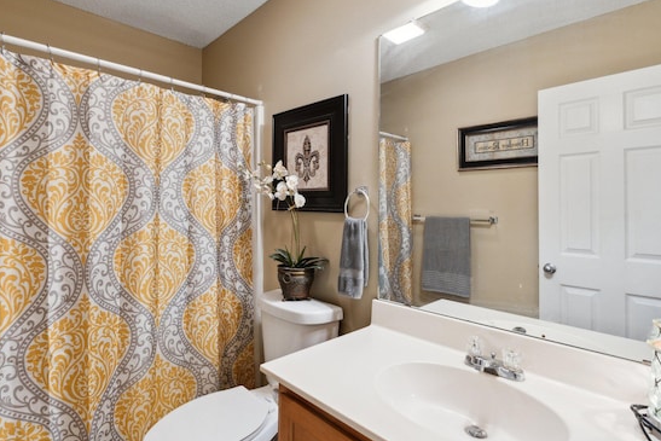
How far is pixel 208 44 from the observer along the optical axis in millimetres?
2313

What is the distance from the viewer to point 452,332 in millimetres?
1107

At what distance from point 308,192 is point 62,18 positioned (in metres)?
1.78

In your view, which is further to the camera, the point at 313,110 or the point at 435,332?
the point at 313,110

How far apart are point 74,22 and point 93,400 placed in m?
2.04

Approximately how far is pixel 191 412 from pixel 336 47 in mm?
1604

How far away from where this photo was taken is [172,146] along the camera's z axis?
151 cm

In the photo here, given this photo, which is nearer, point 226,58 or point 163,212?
point 163,212

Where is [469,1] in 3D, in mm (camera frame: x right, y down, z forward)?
(447, -709, 1092)

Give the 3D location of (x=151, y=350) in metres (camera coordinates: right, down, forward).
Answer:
(-0.81, 0.59, 1.47)

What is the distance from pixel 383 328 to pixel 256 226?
92 centimetres

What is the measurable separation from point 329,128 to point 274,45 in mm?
682

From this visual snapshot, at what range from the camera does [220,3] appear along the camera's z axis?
1829mm

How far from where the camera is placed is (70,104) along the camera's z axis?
1261mm

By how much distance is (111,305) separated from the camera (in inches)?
53.3

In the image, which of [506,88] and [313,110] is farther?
[313,110]

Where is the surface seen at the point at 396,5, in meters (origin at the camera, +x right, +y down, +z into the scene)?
(0.25, -0.82, 1.27)

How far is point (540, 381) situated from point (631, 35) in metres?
0.90

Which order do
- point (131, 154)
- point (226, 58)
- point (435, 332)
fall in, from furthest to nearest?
point (226, 58), point (131, 154), point (435, 332)

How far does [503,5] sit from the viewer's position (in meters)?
1.04

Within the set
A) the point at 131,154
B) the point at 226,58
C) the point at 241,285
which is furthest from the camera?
the point at 226,58

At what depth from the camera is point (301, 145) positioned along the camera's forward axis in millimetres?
1615

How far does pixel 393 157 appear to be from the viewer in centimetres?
129
